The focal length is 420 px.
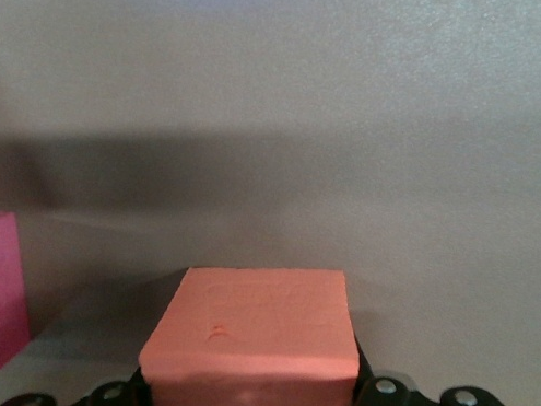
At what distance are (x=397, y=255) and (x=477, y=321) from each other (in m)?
0.044

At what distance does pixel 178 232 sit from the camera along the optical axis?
0.169m

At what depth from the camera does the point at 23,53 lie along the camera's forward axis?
157 millimetres

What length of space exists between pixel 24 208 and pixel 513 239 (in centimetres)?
19.3

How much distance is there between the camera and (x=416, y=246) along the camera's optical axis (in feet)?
0.535

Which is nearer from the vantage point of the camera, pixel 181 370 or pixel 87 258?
pixel 181 370

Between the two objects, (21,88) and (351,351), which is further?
(21,88)

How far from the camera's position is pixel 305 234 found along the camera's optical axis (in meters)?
0.166

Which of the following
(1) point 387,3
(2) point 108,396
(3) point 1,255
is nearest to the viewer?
(2) point 108,396

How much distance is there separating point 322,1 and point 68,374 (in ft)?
0.613

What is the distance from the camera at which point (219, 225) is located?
0.549 feet

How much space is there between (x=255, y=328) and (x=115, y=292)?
0.077 metres

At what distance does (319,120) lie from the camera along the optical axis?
0.154 metres

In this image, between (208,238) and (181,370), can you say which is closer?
(181,370)

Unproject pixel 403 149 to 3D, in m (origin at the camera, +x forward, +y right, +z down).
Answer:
(0.154, 0.049, -0.020)

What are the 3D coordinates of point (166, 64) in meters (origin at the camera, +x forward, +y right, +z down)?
(0.153, -0.038, -0.050)

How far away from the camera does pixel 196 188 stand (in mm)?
164

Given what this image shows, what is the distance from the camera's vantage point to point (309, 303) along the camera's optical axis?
5.68 inches

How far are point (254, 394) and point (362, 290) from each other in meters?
0.068

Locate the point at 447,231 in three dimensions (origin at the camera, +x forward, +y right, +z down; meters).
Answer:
(0.161, 0.068, 0.011)

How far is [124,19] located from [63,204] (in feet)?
0.246

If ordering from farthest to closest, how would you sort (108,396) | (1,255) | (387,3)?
(1,255), (387,3), (108,396)

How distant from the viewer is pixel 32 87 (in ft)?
0.524
